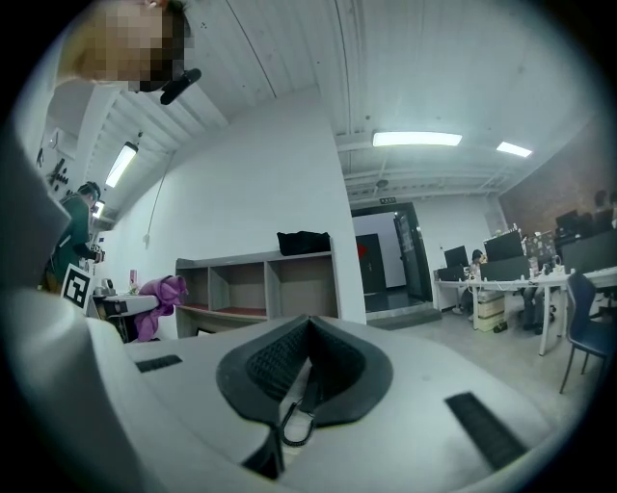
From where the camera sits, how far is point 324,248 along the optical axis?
53.5 cm

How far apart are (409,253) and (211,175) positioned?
4155 mm

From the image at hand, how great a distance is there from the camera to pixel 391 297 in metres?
3.284

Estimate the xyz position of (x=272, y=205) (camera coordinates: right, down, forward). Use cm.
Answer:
(-19.7, -20.1, 75.5)

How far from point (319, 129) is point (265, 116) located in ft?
1.998

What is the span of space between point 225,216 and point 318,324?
0.931 m

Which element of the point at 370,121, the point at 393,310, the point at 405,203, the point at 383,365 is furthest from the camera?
the point at 405,203

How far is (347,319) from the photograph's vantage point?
0.546 m

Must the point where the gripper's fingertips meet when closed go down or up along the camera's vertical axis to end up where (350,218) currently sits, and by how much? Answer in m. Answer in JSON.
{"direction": "up", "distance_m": 0.166}

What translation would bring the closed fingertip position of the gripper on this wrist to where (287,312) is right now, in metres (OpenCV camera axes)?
(-0.088, 0.258, 0.501)

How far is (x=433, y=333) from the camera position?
178.9 centimetres

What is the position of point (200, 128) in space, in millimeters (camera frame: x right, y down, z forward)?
(-1380, -1451, 1290)

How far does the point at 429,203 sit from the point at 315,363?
443.0 cm

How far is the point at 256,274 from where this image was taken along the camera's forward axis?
683mm

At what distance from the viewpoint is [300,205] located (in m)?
0.715

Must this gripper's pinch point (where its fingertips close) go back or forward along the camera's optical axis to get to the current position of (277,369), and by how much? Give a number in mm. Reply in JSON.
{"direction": "back", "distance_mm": 41}

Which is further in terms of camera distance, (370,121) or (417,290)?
(417,290)

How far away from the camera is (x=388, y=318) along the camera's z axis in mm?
2722

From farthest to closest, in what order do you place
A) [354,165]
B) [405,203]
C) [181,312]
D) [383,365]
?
[405,203] > [354,165] > [181,312] > [383,365]

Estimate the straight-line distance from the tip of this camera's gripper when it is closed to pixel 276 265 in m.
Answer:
0.526

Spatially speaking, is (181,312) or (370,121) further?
(370,121)

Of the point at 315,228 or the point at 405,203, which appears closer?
the point at 315,228

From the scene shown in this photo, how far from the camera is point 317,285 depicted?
1.995 ft

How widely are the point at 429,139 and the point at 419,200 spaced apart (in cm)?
251.1

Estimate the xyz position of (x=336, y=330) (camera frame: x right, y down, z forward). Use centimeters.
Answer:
(1.7, 5.4, 8.0)

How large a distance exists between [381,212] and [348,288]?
338.3 cm

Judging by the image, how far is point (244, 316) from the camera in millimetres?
514
